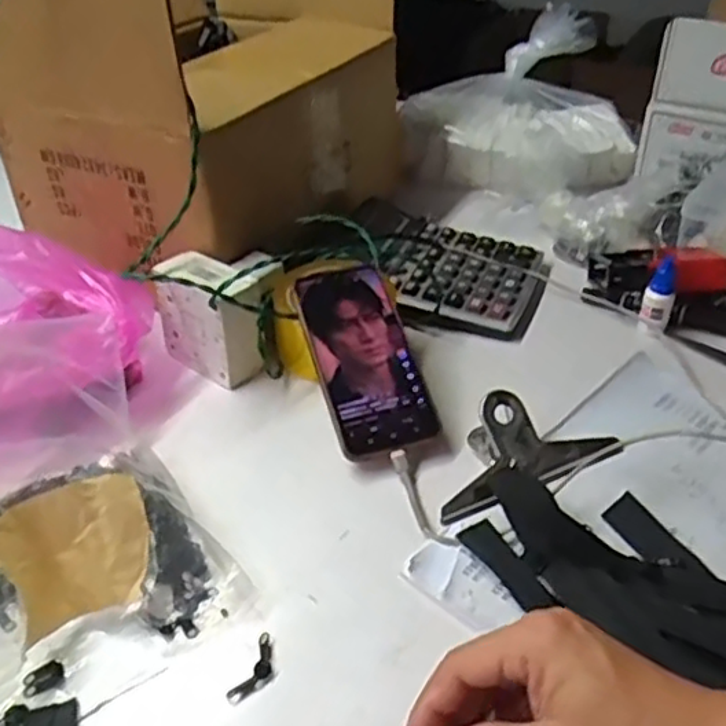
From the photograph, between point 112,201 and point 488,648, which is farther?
point 112,201

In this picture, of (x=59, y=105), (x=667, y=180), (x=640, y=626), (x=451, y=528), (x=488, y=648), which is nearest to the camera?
(x=488, y=648)

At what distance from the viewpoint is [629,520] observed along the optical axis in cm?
49.8

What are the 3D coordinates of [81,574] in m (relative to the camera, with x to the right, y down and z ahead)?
(-0.165, 0.124, 0.450)

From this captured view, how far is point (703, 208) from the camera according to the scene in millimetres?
728

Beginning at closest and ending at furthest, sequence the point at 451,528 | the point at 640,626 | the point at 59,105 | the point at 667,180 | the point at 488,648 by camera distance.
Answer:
the point at 488,648 → the point at 640,626 → the point at 451,528 → the point at 59,105 → the point at 667,180

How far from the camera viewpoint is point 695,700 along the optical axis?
32.8 centimetres

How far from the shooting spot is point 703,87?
81.9 centimetres

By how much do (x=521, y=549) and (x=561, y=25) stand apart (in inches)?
27.27

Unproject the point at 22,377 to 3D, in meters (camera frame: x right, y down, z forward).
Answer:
(-0.253, 0.011, 0.571)

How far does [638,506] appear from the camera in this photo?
500mm

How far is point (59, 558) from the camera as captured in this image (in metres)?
0.448

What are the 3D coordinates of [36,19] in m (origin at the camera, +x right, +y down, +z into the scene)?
(-0.253, -0.266, 0.596)

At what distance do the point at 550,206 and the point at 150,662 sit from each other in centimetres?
60.2

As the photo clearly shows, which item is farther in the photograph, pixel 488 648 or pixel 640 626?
pixel 640 626

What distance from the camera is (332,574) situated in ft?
1.585

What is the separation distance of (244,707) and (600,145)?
0.735 metres

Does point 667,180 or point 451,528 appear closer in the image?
point 451,528

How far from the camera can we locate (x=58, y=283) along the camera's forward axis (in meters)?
0.641

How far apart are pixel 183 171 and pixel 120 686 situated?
388 mm

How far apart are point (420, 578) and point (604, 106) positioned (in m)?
0.687

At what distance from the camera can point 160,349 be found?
681mm

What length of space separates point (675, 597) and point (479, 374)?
0.914 feet
